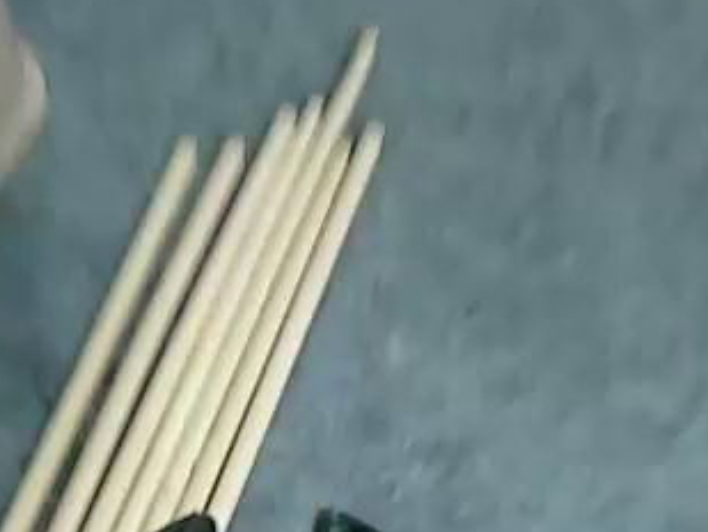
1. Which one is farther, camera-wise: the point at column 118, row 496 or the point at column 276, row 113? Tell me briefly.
The more distant is the point at column 276, row 113.
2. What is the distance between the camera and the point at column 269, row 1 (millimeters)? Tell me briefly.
Depth: 290 mm.
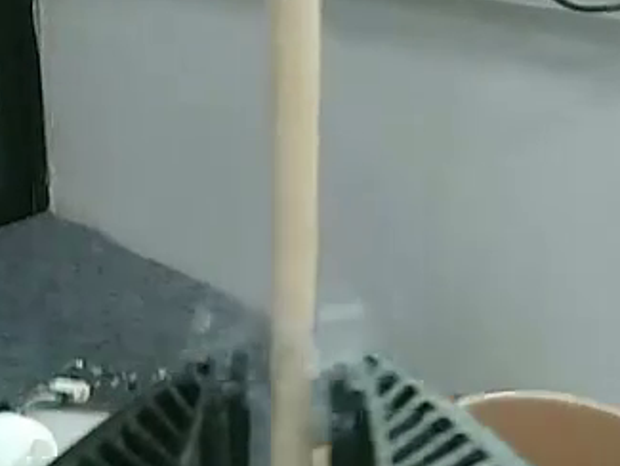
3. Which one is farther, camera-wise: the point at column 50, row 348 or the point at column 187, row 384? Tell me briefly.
The more distant is the point at column 50, row 348.
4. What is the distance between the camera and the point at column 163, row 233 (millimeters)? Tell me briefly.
Depth: 643 mm.
